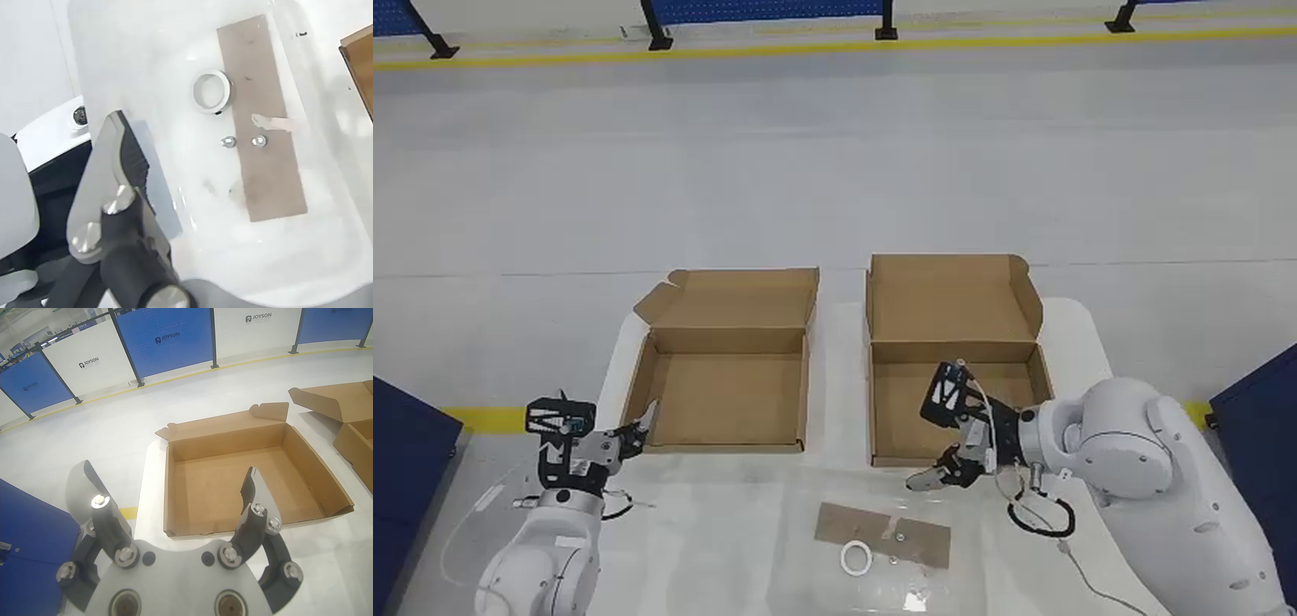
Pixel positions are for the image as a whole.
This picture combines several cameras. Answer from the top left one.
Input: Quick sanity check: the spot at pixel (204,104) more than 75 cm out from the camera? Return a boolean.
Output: false
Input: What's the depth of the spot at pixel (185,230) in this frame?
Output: It's roughly 39 cm from the lens.
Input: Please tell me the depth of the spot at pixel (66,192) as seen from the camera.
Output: 92 cm from the camera.
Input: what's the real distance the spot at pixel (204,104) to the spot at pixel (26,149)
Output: Close to 80 cm.
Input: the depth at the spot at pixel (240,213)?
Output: Roughly 36 cm.
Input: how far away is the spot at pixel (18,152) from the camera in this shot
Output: Maybe 47 cm.
